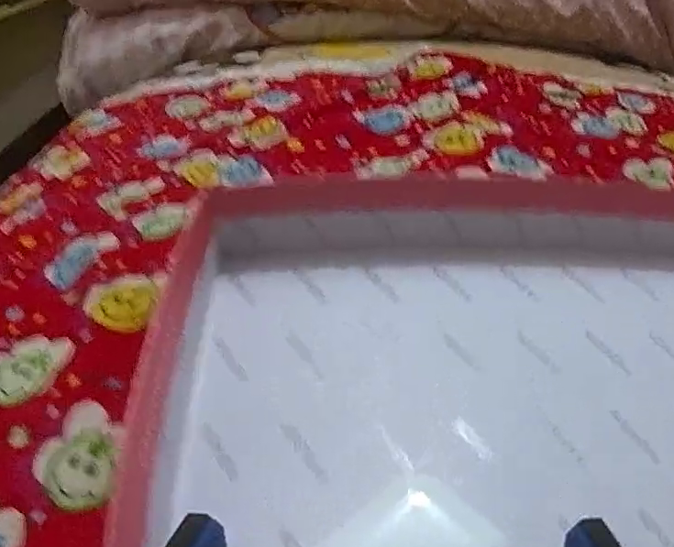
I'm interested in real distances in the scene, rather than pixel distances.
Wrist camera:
Operator: How far off is point (x=80, y=415) from point (x=407, y=100)?
Robot: 12.5 inches or so.
Operator: Out of point (x=364, y=78) and point (x=80, y=415), which one is the farther away?
Robot: It would be point (x=364, y=78).
Operator: closest to cam between point (x=336, y=38) and point (x=325, y=142)?
Robot: Point (x=325, y=142) is closer.
Operator: Kindly provide the distance between point (x=364, y=78) and point (x=325, y=142).
Robot: It's about 5.4 inches.
Operator: So is point (x=243, y=314) further from the camera than 16 inches, would you say? Answer yes or no.
Robot: no
Operator: Next, the distance between point (x=243, y=314) and point (x=336, y=38).
Robot: Estimated: 20.5 inches.
